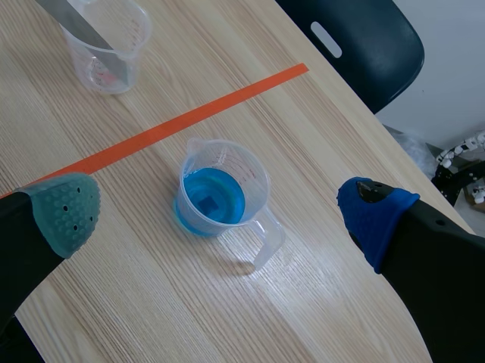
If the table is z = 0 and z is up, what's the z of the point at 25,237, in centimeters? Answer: Its height is 24.6 centimetres.
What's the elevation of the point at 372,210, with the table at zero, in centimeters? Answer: Its height is 27.2 centimetres.
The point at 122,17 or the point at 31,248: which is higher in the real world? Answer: It's the point at 31,248.
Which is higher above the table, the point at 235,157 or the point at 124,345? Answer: It's the point at 235,157.
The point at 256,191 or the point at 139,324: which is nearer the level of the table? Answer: The point at 139,324 is lower.
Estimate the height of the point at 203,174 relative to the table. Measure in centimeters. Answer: Its height is 3.2 centimetres.
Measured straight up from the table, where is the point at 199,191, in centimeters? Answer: It's 1.6 centimetres up.
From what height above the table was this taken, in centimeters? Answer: The camera is at 34.3 centimetres.
